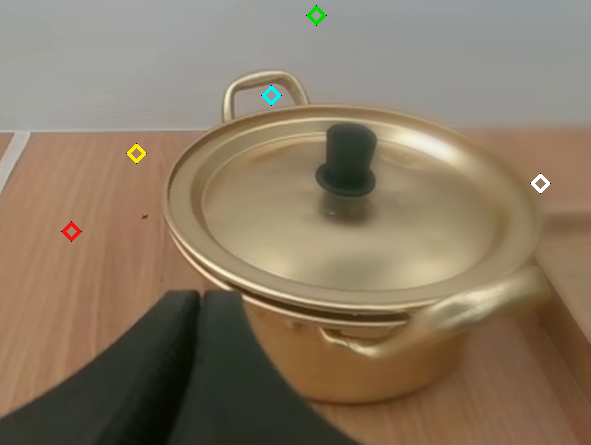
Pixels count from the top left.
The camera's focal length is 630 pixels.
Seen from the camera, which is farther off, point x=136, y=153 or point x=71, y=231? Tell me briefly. Point x=136, y=153, I'd say.
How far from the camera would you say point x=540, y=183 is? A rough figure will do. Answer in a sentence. The depth is 0.44 m.
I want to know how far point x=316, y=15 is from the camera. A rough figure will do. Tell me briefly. 0.44 m, roughly.
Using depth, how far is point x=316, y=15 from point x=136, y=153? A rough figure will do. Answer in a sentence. They're about 0.17 m apart.
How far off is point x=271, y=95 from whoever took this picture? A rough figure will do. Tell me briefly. 0.48 m or so.
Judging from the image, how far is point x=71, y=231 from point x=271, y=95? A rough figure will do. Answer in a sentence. My estimate is 0.18 m.
